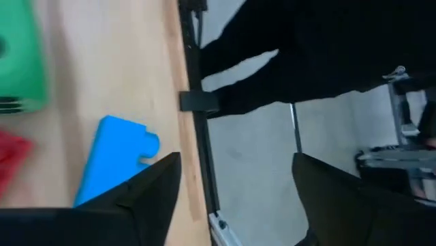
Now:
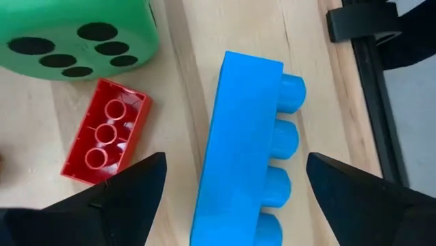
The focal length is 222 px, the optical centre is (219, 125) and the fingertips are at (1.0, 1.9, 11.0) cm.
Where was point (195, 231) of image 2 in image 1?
out of view
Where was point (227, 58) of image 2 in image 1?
[107, 120]
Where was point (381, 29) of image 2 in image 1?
[209, 107]
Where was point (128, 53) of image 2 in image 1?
[18, 108]
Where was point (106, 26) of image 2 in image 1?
[12, 98]
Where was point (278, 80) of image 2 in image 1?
[142, 137]
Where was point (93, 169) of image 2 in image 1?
out of view
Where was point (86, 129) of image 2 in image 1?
out of view
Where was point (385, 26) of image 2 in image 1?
[211, 106]
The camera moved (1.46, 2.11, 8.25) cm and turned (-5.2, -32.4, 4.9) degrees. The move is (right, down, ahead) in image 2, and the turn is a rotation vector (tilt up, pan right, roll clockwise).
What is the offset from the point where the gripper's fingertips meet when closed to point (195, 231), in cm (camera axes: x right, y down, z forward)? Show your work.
Match in image 1: out of view, so can't triangulate
Estimated depth ≈ 13.1 cm
Right of the camera = (x − centre x) × depth ÷ focal length = (195 − 219) × 13.1 ÷ 222 = -1.4 cm
Down from the camera = (y − centre y) × depth ÷ focal length = (231 − 125) × 13.1 ÷ 222 = 6.3 cm
From the fingertips = (right, down, depth) − fingertips = (-1.4, 6.3, 13.1) − (1.0, 1.9, 11.0) = (-2.4, 4.4, 2.1) cm
Between the fingers? no
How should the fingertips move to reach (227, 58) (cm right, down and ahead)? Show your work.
Match in image 1: (107, 120)
Lens distortion: small
Corrected for the turn = (107, 120) rotated by (5.2, 32.4, -4.9) degrees = (240, 104)
Shift in y = 104 − 58 = 46 px
Pixels from centre = 104 − 125 = -21 px
Depth = (focal length × move down − pixels from centre × move ahead) ÷ shift = (222 × 2.11 − (-21) × 8.25) ÷ 46 = (468.42 − (-173.25)) ÷ 46 = 641.67 ÷ 46 = 13.9 cm
Right of the camera = (x − centre x) × depth ÷ focal length = (227 − 219) × 13.9 ÷ 222 = 0.5 cm
Down from the camera = (y − centre y) × depth ÷ focal length = (58 − 125) × 13.9 ÷ 222 = -4.2 cm
From the fingertips = (right, down, depth) − fingertips = (0.5, -4.2, 13.9) − (1.0, 1.9, 11.0) = (-0.5, -6.1, 2.9) cm
Between the fingers? no
